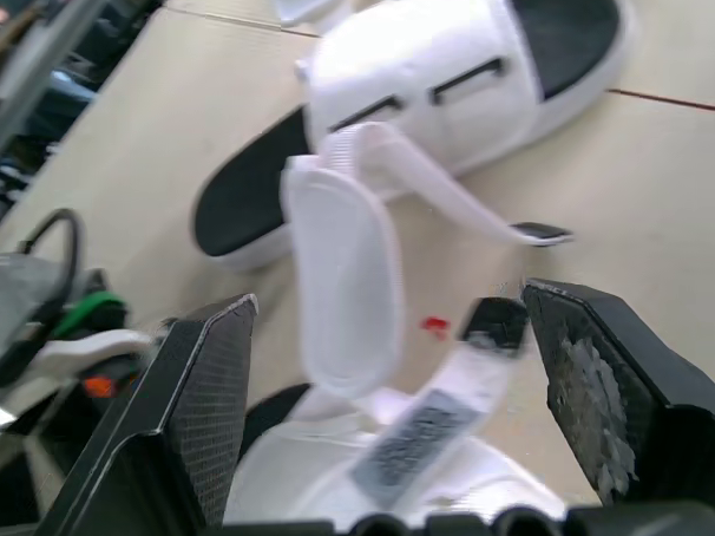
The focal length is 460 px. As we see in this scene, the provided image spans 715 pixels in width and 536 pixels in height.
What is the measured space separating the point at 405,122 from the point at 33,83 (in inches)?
37.66

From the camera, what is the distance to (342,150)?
168 millimetres

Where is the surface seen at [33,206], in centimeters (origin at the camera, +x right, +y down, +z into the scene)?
(-37.7, -7.2, 52.5)

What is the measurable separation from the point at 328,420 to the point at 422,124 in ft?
0.43

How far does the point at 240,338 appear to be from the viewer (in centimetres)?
9.2

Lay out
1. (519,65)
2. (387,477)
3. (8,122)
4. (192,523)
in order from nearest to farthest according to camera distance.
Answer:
(192,523), (387,477), (519,65), (8,122)

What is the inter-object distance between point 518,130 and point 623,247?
70 millimetres

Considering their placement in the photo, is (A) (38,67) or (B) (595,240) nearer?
(B) (595,240)

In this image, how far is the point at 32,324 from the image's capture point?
200mm

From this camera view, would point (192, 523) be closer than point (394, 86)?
Yes

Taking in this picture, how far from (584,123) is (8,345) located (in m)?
0.26

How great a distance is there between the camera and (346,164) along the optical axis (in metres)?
0.16

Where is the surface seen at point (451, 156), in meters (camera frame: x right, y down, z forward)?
(0.044, -0.052, 0.213)

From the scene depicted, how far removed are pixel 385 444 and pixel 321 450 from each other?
0.03 metres

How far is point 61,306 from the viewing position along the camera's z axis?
8.46 inches

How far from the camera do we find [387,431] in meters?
0.15

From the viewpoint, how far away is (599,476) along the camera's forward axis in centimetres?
7.1

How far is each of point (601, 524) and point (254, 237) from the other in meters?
0.23

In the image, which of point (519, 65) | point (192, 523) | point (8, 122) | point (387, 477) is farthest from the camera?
point (8, 122)

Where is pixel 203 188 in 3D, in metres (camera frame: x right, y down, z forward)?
(-0.107, -0.055, 0.317)

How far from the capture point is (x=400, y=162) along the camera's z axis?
175mm

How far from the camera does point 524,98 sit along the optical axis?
195mm

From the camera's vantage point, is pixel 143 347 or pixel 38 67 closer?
pixel 143 347
